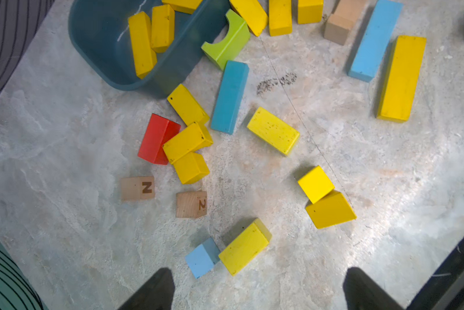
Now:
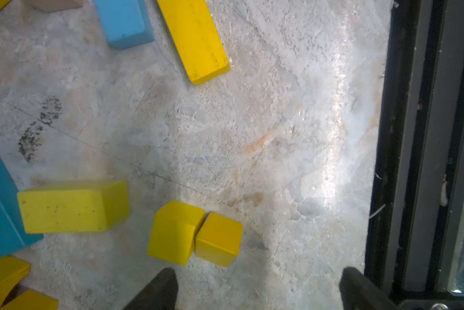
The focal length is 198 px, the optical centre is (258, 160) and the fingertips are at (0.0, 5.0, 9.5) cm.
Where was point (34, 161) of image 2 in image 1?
[260, 95]
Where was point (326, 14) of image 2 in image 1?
out of view
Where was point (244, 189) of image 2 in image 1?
[363, 192]
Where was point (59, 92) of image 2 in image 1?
[300, 74]
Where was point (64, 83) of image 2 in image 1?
[305, 71]
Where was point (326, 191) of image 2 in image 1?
[416, 232]
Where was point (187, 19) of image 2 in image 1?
[400, 85]
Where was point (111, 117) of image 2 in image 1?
[316, 103]
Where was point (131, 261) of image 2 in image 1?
[265, 182]
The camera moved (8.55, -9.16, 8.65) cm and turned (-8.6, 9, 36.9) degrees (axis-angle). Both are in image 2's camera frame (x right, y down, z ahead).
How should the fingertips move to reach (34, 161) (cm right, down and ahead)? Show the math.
Match in image 1: (260, 95)
Lens distortion: small
With the camera's turn undone = (260, 95) rotated by (8.6, -9, -36.9) degrees = (177, 83)
Shift in x = 177 - 34 = 143 px
Pixels from centre = 177 - 258 = -81 px
Depth = (focal length * move right - pixels from centre * move ahead) / shift = (198 * 8.55 - (-81) * 8.65) / 143 = (1692.9 - (-700.65)) / 143 = 2393.55 / 143 = 16.7 cm
Right of the camera ~ -19.1 cm
Down from the camera ~ 0.0 cm
From the fingertips = (right, down, depth) - fingertips = (-19.1, 0.0, 16.7) - (0.0, 5.0, 9.5) = (-19.1, -5.0, 7.2) cm
Between the fingers? no
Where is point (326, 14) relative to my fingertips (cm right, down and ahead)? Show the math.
Match in image 1: out of view, so can't triangulate
Depth ~ 14.5 cm
Right of the camera ~ 5.0 cm
Down from the camera ~ -10.1 cm
From the fingertips = (right, down, depth) - fingertips = (5.0, -10.1, 14.5) - (0.0, 5.0, 9.5) = (5.0, -15.1, 5.0) cm
Between the fingers? no
